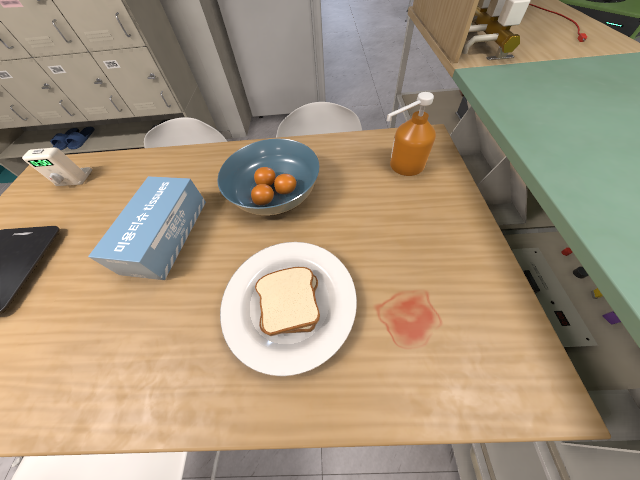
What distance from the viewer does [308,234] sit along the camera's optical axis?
560 millimetres

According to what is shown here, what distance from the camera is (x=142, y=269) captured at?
0.483m

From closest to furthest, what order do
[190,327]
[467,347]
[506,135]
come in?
[467,347], [190,327], [506,135]

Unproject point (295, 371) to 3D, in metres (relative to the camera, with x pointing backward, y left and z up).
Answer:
(-0.391, 0.038, -0.206)

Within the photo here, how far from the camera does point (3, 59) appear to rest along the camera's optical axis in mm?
1273

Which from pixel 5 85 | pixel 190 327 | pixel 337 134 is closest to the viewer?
pixel 190 327

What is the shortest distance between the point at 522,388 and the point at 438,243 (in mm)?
268

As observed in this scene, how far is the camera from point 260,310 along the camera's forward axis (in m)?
0.465

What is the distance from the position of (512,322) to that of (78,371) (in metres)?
0.754

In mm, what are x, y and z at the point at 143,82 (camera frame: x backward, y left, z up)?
(-1381, 978, 873)

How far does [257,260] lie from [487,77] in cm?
74.6

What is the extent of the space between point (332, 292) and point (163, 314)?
0.328 meters

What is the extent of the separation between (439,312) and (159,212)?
22.97 inches

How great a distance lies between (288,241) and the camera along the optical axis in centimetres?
55.3

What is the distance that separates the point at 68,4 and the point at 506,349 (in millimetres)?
2007

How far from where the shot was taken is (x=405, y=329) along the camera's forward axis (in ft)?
1.417

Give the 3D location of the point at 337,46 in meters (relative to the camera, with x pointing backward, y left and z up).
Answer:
(-2.959, -0.208, 2.298)

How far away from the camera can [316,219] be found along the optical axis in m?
0.582

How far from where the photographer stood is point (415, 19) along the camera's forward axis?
0.941 m

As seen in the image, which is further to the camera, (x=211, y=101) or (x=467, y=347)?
(x=211, y=101)

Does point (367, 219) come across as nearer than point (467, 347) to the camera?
No

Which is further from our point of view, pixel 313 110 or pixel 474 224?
pixel 313 110

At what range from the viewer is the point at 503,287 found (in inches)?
18.17
